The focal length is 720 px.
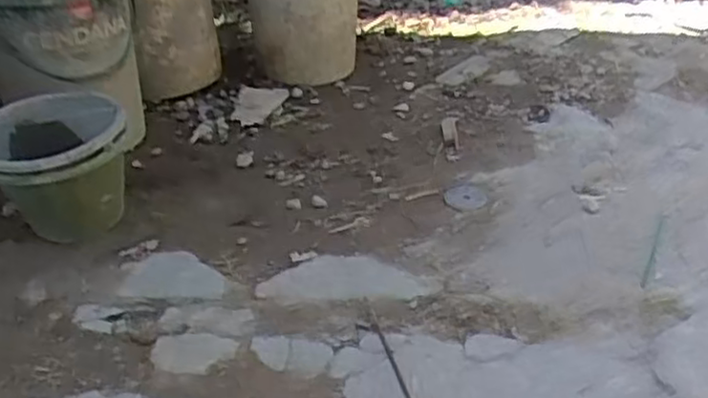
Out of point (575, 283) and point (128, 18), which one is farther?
point (128, 18)

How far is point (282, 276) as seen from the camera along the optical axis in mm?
1131

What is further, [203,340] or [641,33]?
[641,33]

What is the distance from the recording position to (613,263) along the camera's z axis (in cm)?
114.9

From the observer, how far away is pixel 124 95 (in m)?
1.39

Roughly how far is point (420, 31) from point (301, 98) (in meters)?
0.56

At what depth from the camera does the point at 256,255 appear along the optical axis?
117.7 cm

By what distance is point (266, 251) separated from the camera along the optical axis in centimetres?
118.5

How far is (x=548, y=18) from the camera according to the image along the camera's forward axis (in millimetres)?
2055

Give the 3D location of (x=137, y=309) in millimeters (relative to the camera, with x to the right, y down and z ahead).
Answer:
(-315, 161, 1054)

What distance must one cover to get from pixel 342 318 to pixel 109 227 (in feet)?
1.45

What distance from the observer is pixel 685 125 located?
1.53 metres

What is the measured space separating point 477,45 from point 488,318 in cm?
105.9

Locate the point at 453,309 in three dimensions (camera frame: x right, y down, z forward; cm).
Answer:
(14.8, 16.6, 106.7)

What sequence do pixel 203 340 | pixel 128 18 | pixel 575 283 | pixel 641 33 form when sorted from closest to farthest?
pixel 203 340, pixel 575 283, pixel 128 18, pixel 641 33

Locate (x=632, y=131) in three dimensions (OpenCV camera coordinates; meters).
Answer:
(0.591, -0.144, 1.517)

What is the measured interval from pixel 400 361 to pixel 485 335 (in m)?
0.13

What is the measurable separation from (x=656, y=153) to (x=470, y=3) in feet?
2.91

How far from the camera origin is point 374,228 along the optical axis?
1248 millimetres

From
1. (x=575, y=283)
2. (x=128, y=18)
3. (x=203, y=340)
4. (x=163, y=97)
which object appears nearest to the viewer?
(x=203, y=340)

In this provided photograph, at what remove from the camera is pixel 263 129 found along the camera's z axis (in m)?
1.51

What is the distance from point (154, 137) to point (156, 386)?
0.67 m

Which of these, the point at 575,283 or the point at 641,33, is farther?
the point at 641,33
